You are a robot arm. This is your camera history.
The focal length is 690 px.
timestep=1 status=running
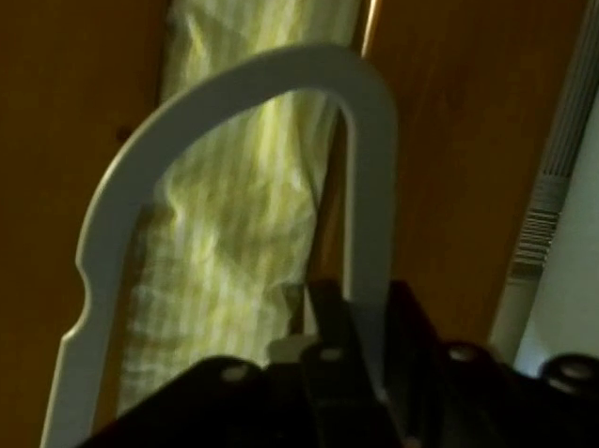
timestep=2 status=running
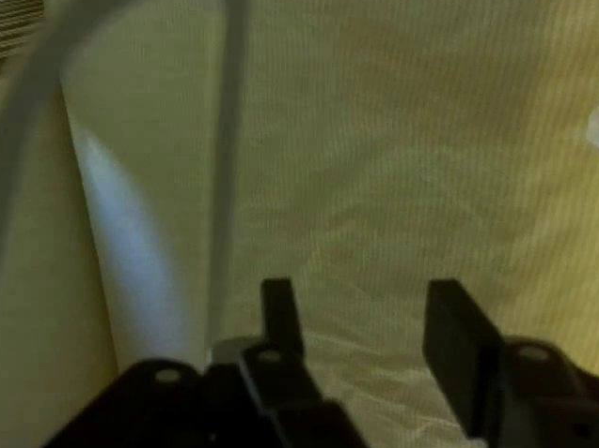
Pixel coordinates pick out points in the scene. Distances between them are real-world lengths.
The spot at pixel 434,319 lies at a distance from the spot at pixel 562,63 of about 483 mm.
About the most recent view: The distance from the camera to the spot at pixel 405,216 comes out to 777 mm.
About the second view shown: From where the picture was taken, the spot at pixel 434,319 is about 170 mm away.
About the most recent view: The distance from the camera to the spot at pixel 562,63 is 589 mm.
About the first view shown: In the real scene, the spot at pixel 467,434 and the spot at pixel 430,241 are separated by 216 mm, point to point.
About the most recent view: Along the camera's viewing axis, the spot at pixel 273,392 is 113 mm out.
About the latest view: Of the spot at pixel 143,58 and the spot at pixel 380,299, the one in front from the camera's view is the spot at pixel 380,299.
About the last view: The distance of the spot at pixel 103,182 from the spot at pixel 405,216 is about 701 mm.
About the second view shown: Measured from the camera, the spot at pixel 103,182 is 1275 mm away.
